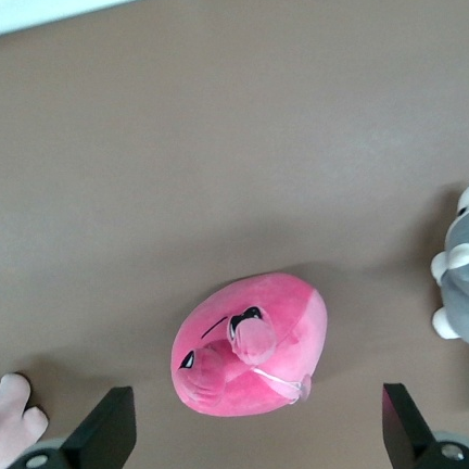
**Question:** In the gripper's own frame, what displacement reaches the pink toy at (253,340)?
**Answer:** left by 16 mm, down by 48 mm, forward by 190 mm

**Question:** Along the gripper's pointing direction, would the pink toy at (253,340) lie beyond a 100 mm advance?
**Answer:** yes

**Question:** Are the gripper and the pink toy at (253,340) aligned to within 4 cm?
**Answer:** no

